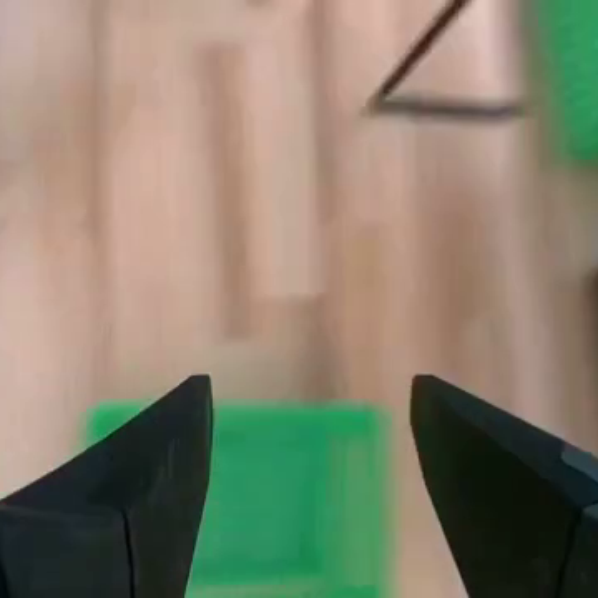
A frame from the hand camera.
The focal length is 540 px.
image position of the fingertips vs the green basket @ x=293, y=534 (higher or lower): higher
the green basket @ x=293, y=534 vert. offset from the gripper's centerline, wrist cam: down: 0.184 m
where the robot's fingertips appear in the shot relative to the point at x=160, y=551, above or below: above
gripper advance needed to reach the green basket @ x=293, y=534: 0.151 m
